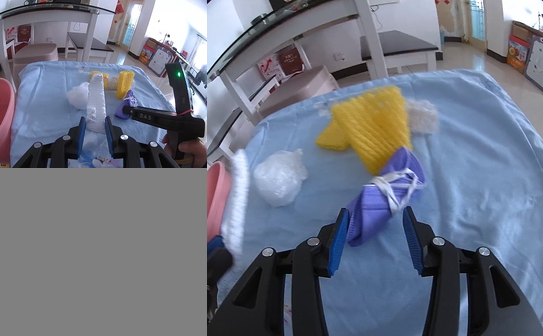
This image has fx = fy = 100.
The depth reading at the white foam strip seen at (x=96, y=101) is 14 centimeters.
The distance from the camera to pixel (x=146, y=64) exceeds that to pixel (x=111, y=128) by 232 centimeters.
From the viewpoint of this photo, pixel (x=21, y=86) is 19 centimeters away.
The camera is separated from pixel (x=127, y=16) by 268 centimeters.
